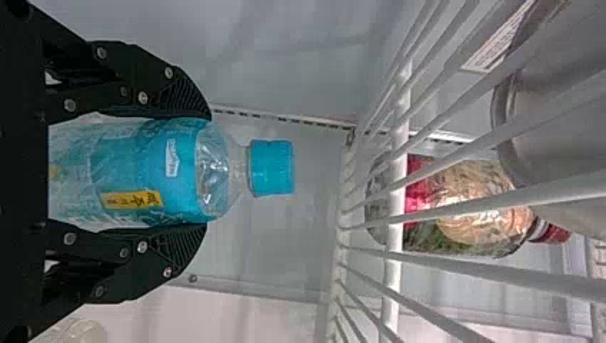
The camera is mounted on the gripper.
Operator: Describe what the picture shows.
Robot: A black gripper holds a clear plastic bottle with a blue cap and blue label inside what looks like a fridge, next to a white wire rack with another bottle and a metallic container behind its bars.
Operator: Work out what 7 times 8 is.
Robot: 7 times 8 is 56.
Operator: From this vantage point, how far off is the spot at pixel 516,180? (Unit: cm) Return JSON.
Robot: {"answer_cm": 7.7}
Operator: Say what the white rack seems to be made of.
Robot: It seems to be made of white-coated metal wire.
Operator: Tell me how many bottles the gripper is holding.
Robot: One bottle.
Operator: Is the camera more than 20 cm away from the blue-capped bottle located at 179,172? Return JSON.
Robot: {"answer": false}
